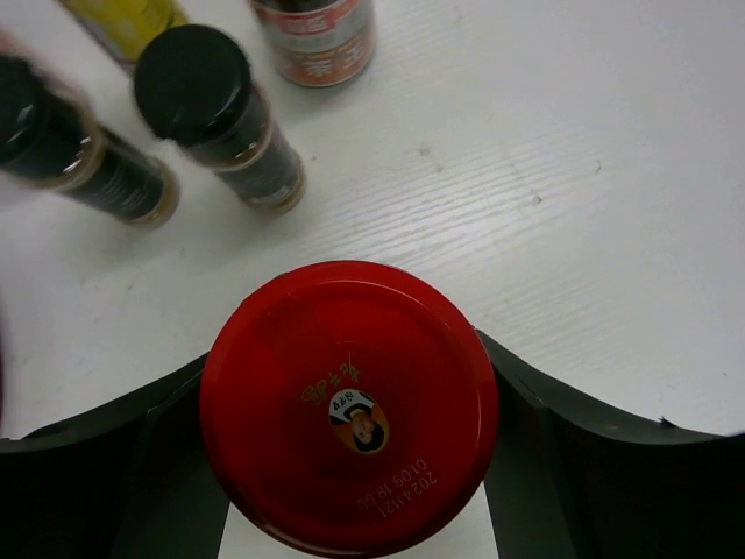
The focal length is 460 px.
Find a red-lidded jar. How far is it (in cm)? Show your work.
Position in the image: (350, 384)
Edge pixels: (201, 409), (497, 409)
Span in pixels = 497 - 201 = 296 px
Physical span ≈ 6.1 cm
Depth = focal length · physical span / span in pixels = 460 · 6.1 / 296 = 9.5 cm
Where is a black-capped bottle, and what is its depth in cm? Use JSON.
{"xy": [198, 96], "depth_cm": 14.8}
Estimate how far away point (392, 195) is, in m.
0.249
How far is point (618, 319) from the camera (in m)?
0.238
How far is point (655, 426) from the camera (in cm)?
7.2
